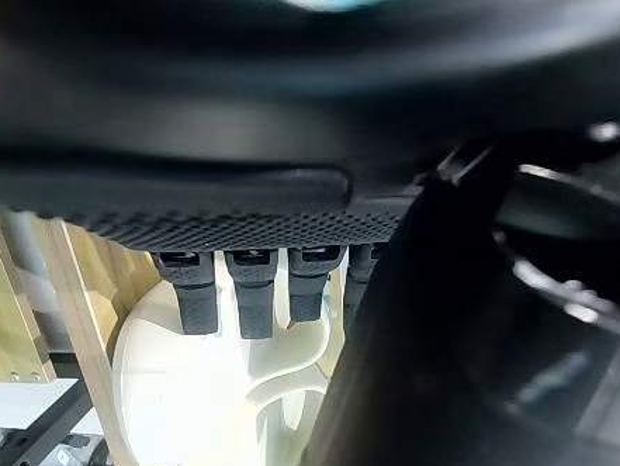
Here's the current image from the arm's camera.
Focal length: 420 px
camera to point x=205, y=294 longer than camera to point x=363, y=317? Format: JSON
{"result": true}
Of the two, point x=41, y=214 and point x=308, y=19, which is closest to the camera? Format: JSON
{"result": "point x=308, y=19"}
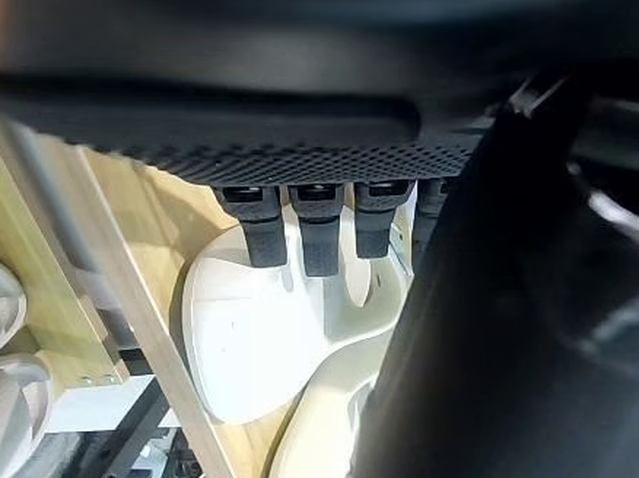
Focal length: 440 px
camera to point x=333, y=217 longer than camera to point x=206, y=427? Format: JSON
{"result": false}
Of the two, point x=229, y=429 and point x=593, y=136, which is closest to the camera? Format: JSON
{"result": "point x=593, y=136"}
